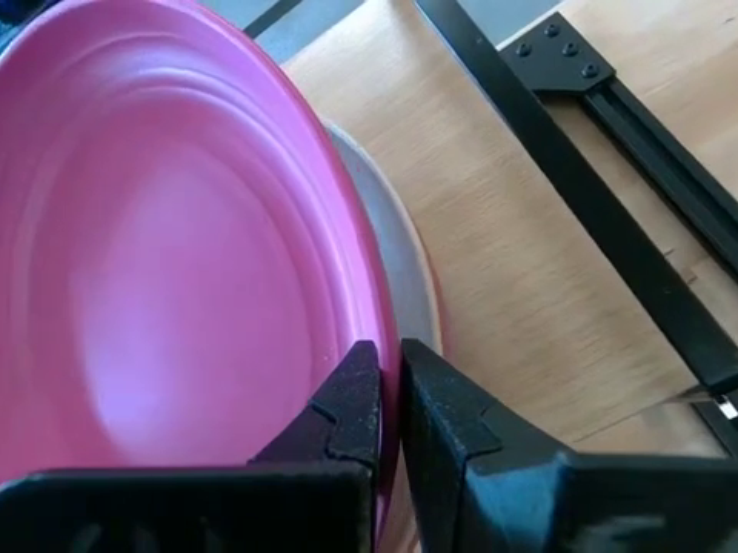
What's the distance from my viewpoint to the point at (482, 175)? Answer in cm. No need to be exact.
About 18 centimetres.
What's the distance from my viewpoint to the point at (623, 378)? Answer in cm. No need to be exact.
About 15 centimetres.
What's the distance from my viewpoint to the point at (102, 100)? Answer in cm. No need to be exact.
About 16 centimetres.
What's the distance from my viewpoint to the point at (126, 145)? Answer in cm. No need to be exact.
About 17 centimetres.
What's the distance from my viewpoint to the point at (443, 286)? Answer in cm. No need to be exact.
About 18 centimetres.
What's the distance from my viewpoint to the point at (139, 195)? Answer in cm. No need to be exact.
About 17 centimetres.
